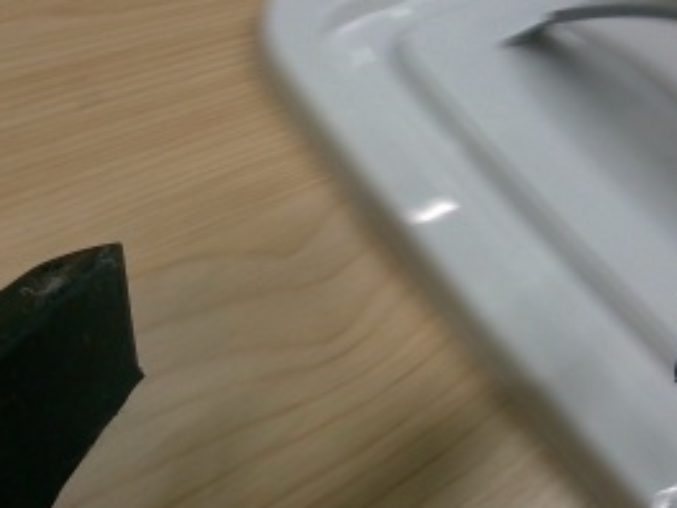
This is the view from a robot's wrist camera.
> Which of these is closer to the viewer: the spot at (673, 165) or the spot at (11, 137)?
The spot at (11, 137).
> The spot at (193, 111) is how far from the spot at (11, 137)?
4.9 centimeters.
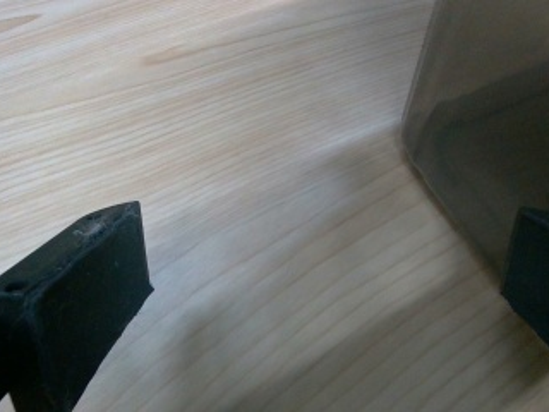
> Which of these is closer to the viewer: the spot at (54, 196) or the spot at (340, 79)?
The spot at (54, 196).
> The spot at (108, 251) is how far from the spot at (484, 387)?
11.1 centimeters.
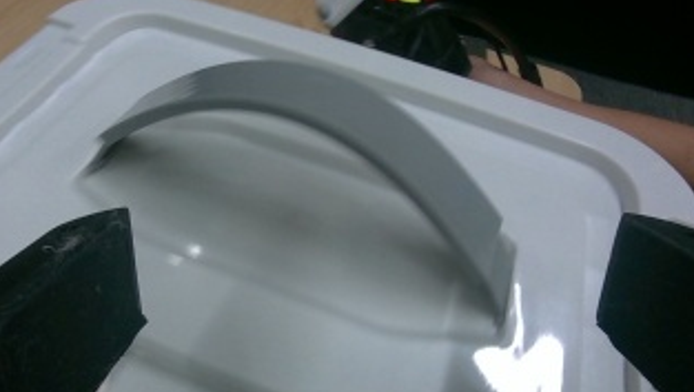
> Which of these is closer to the viewer: the spot at (690, 171) or the spot at (422, 16)?
The spot at (422, 16).
> The spot at (422, 16) is how far from the spot at (690, 171)?
19.1 centimeters.
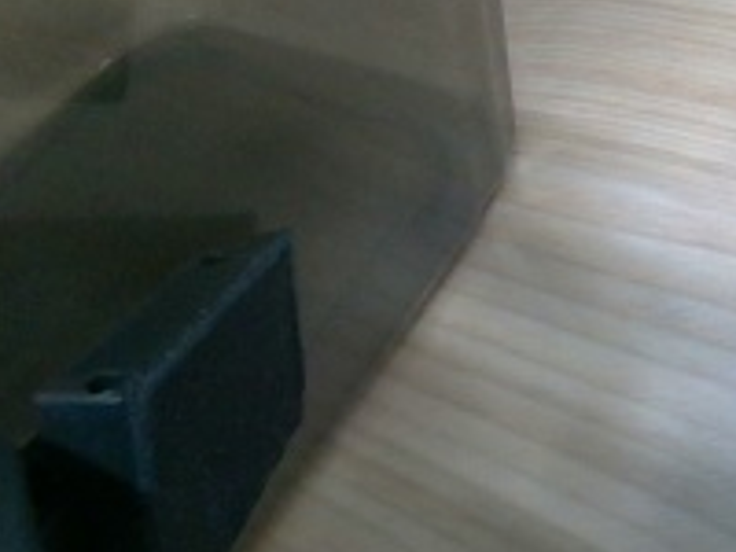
> Which of these is closer to the viewer: the spot at (443, 163) or the spot at (288, 57)?
The spot at (288, 57).
> The spot at (233, 314) is how far from the spot at (288, 57)?
3.0 centimeters.
